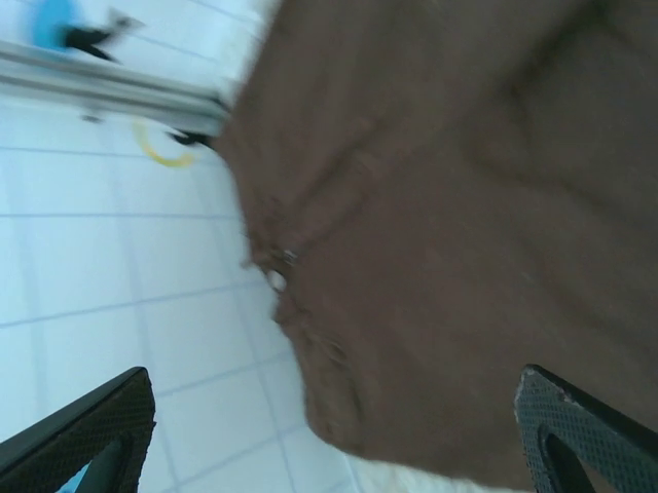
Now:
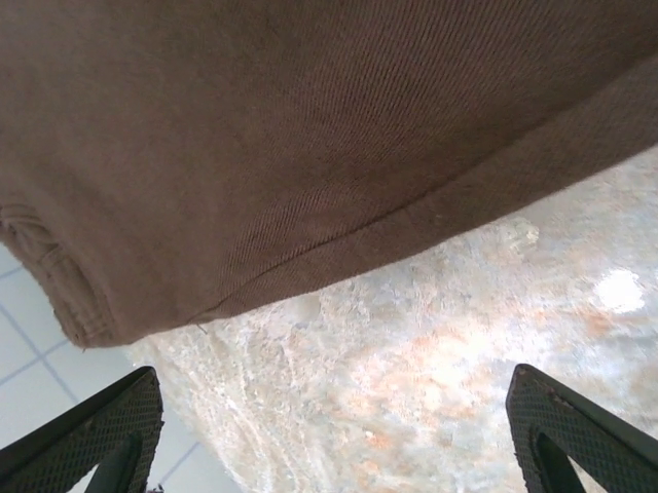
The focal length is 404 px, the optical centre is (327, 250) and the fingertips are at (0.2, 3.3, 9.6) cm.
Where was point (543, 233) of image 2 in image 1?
out of view
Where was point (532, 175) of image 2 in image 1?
out of view
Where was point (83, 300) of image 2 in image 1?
[346, 411]
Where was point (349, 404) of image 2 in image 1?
out of view
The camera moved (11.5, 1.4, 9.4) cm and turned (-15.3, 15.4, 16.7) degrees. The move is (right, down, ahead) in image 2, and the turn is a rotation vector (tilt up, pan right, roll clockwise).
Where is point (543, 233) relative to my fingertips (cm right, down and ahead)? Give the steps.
In image 1: out of view, so can't triangulate
Depth by eye ~ 11.5 cm
Right of the camera = (x - centre x) * depth / focal length = (543 - 327) * 11.5 / 404 = 6.1 cm
Down from the camera = (y - centre y) * depth / focal length = (233 - 250) * 11.5 / 404 = -0.5 cm
From the fingertips = (right, down, depth) - fingertips = (6.1, -0.5, 11.5) - (0.2, 3.3, 9.6) = (5.9, -3.8, 1.9) cm
Between the fingers? no
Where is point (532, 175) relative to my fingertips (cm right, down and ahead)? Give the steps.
In image 1: out of view, so can't triangulate
Depth by eye ~ 10.9 cm
Right of the camera = (x - centre x) * depth / focal length = (532 - 327) * 10.9 / 404 = 5.5 cm
Down from the camera = (y - centre y) * depth / focal length = (175 - 250) * 10.9 / 404 = -2.0 cm
From the fingertips = (right, down, depth) - fingertips = (5.5, -2.0, 10.9) - (0.2, 3.3, 9.6) = (5.3, -5.3, 1.3) cm
Between the fingers? no
